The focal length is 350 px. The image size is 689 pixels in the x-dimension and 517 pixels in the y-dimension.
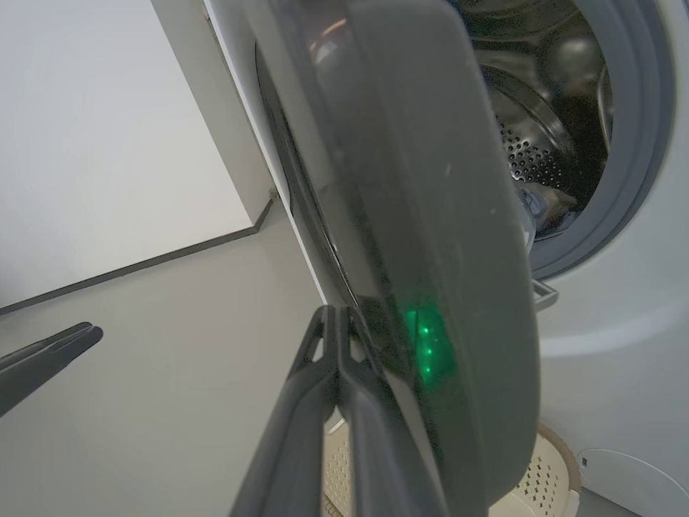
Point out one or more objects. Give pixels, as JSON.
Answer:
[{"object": "clothes", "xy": [542, 205]}]

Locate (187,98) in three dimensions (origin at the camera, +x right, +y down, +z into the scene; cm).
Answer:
(-60.6, -62.3, 130.3)

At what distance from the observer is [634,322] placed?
0.894ft

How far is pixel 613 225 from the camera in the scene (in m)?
0.260

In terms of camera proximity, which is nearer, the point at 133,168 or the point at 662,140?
the point at 662,140

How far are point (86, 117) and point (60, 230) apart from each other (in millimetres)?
604

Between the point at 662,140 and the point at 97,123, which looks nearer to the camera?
the point at 662,140

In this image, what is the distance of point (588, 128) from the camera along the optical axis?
0.521 metres

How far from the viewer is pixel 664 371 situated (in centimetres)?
27.2

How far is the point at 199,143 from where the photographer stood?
1.395 meters

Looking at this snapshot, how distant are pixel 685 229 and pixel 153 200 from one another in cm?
169.9

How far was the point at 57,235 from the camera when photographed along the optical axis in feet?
5.254

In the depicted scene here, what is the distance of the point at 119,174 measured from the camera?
1.460 meters

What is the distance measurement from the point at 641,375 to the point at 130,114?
1.661 metres

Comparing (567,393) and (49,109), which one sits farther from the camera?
(49,109)

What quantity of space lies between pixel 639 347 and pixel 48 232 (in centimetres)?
213.3

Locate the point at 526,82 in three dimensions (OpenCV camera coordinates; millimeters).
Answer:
(285, -275, 550)

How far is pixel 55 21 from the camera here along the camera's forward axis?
1.140m
